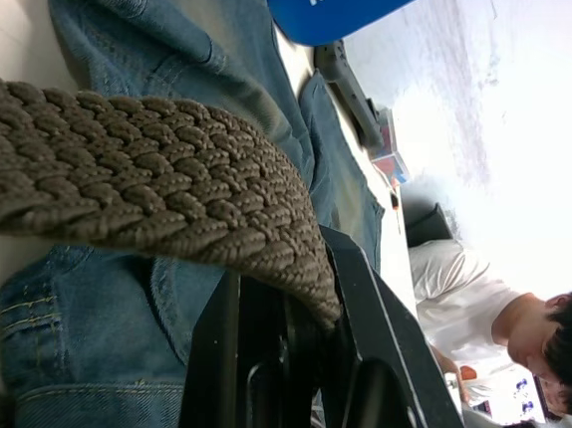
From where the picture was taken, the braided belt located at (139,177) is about 54mm away.
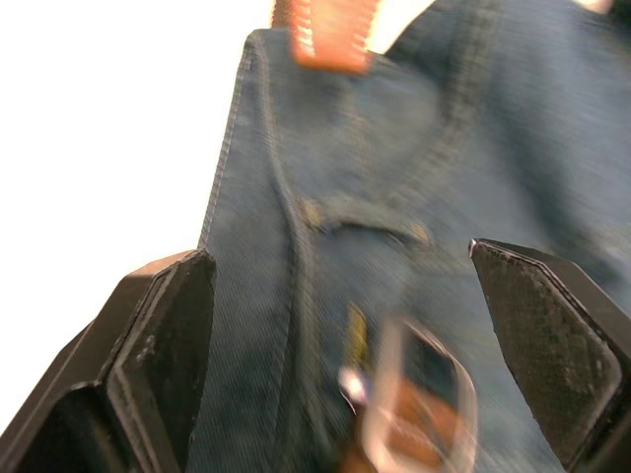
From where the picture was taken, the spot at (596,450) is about 62mm away.
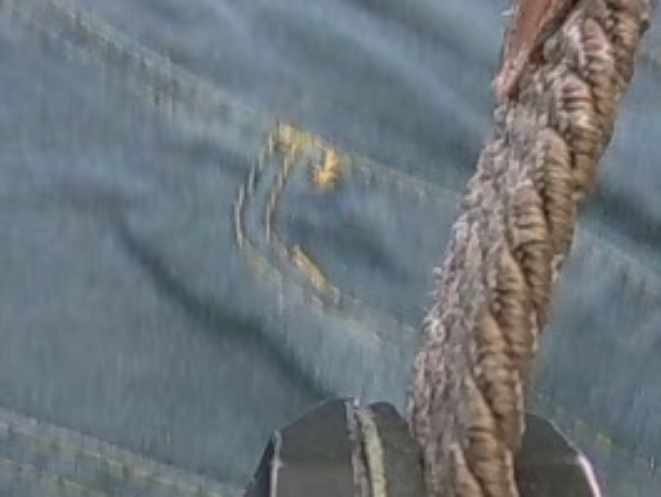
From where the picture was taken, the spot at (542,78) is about 78mm away.
